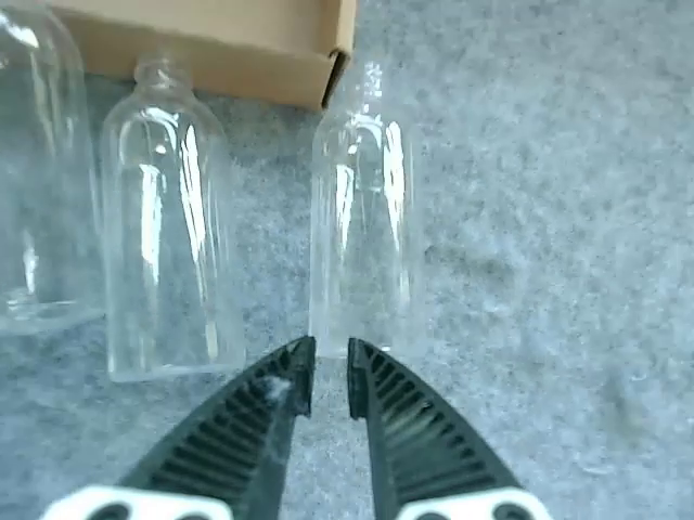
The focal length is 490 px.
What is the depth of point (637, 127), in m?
0.242
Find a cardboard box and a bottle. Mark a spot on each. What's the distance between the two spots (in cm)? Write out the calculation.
Cardboard box: pixel (278, 51), depth ≈ 17.1 cm
Bottle: pixel (175, 324), depth ≈ 17.9 cm
Difference across the image ≈ 10.4 cm
Depth difference = 17.9 - 17.1 = 0.8 cm
Straight-line distance = √(difference across the image² + depth difference²) = √(10.4² + 0.8²) = 10.4 cm
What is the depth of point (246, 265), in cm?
18.8
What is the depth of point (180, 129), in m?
0.173
